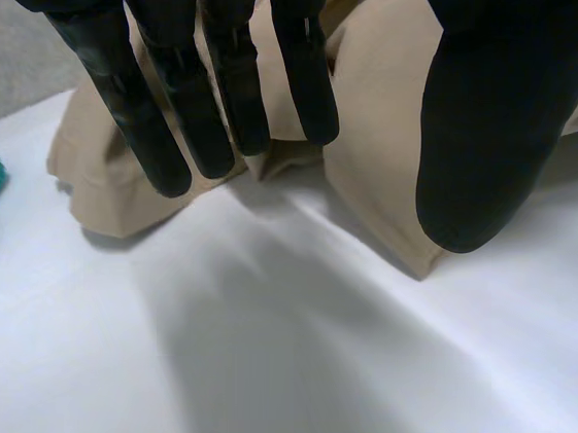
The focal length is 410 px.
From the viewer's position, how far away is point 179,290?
21.1 cm

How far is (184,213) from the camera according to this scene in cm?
26.3

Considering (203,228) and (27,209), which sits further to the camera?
(27,209)

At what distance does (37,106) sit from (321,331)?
659 mm

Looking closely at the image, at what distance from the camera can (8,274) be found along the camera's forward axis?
0.265 meters

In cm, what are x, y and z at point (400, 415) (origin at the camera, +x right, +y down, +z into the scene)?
(4.1, 7.3, 14.7)

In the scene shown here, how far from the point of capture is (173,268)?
0.224 meters

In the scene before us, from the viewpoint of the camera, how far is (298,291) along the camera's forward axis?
0.635ft

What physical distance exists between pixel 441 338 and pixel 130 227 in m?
0.193

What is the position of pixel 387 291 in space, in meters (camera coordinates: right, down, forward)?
(0.045, 0.034, 0.184)

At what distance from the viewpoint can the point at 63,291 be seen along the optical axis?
0.772 feet

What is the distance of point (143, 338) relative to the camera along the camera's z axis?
0.192m

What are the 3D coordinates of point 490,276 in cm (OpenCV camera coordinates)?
(9.1, 2.7, 18.1)

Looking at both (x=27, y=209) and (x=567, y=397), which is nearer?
(x=567, y=397)

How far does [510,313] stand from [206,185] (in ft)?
0.647

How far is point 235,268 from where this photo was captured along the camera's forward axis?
0.698 ft

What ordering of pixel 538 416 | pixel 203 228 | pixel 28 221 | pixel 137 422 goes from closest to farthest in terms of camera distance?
pixel 538 416 < pixel 137 422 < pixel 203 228 < pixel 28 221

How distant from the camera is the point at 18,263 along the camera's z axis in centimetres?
27.2

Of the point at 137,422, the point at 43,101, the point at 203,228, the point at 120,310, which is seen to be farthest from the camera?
the point at 43,101

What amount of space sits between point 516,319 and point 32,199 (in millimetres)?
367

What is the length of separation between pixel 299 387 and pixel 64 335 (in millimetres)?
129

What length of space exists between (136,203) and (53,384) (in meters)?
0.113

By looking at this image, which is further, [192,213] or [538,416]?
[192,213]
